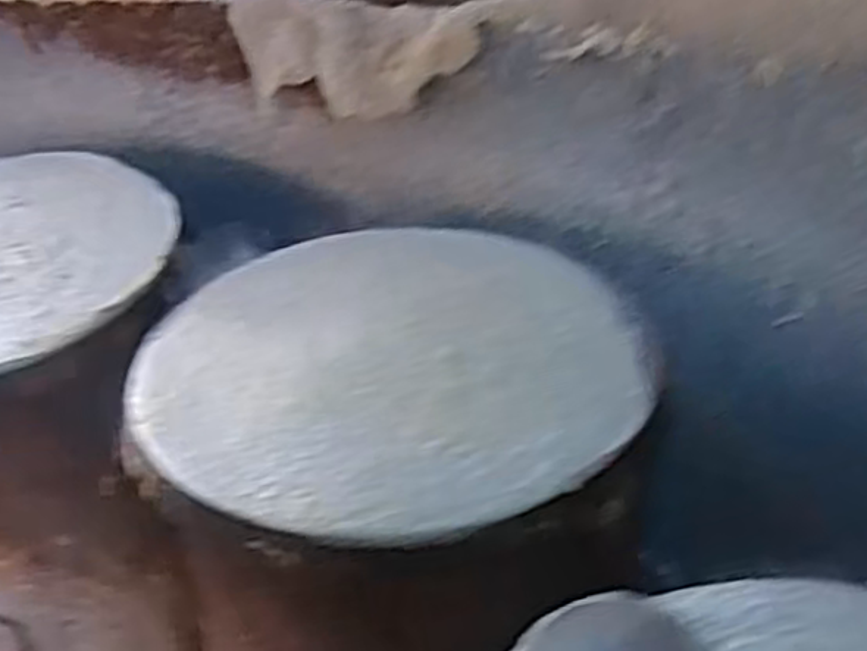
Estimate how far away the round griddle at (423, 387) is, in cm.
76.2
